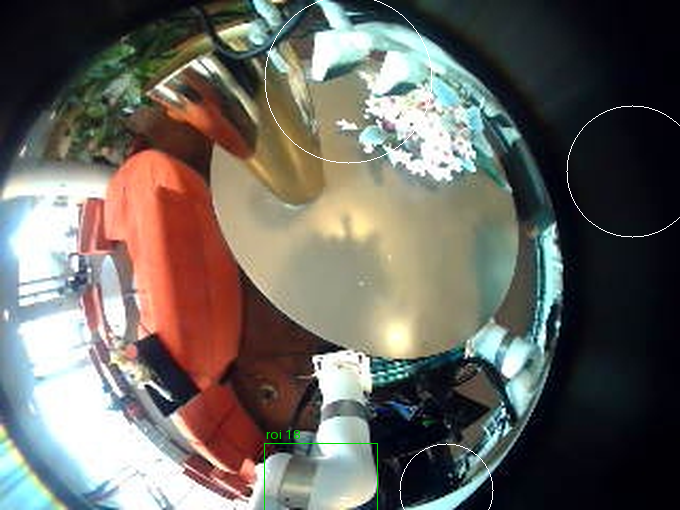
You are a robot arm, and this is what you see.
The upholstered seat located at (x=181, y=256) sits 67 centimetres from the camera.
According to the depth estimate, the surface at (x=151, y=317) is 67 centimetres from the camera.
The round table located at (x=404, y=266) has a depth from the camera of 23 centimetres.
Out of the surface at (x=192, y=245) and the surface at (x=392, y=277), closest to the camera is the surface at (x=392, y=277).
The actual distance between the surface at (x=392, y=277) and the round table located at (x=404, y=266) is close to 3 centimetres.
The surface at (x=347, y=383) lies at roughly 29 centimetres from the camera.
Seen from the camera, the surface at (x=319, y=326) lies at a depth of 29 centimetres.
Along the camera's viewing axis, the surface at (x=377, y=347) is 27 centimetres out.
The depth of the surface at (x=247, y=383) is 136 centimetres.
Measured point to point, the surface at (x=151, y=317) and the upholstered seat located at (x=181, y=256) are 36 centimetres apart.
